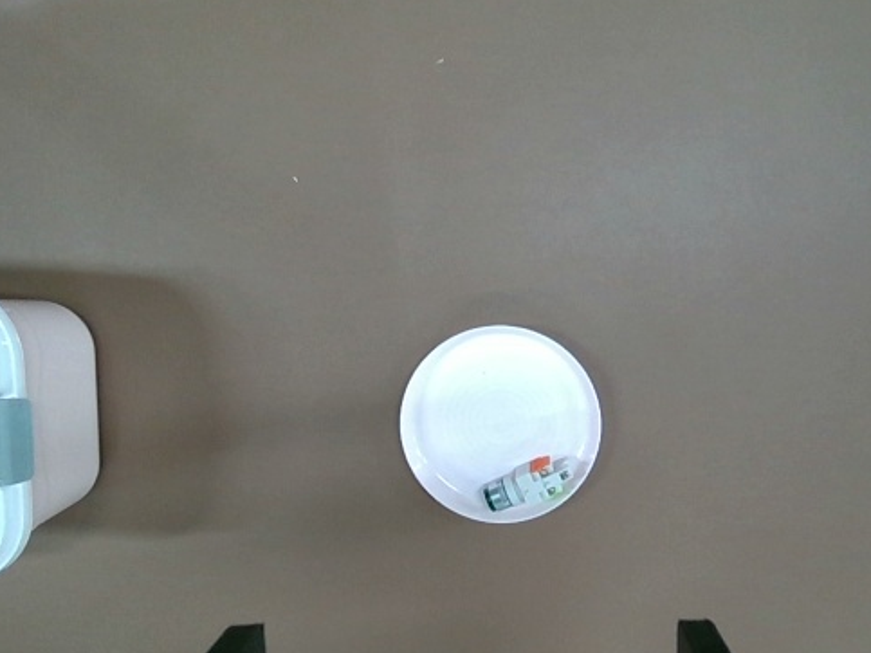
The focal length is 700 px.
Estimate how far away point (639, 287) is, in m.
0.64
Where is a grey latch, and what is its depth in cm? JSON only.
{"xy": [4, 444], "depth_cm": 51.4}
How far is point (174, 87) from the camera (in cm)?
62.6
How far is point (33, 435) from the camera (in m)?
0.53
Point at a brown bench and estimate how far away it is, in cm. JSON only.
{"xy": [805, 181], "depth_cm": 61.9}
